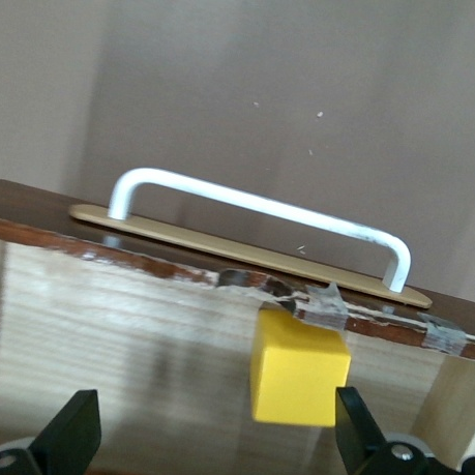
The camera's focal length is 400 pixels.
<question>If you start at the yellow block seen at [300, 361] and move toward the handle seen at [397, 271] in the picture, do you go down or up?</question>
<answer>up</answer>
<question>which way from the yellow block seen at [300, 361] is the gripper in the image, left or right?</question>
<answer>left</answer>
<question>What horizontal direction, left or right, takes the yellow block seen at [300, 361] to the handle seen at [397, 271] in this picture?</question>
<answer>right</answer>
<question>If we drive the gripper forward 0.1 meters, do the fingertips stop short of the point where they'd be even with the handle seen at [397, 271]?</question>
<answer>no</answer>
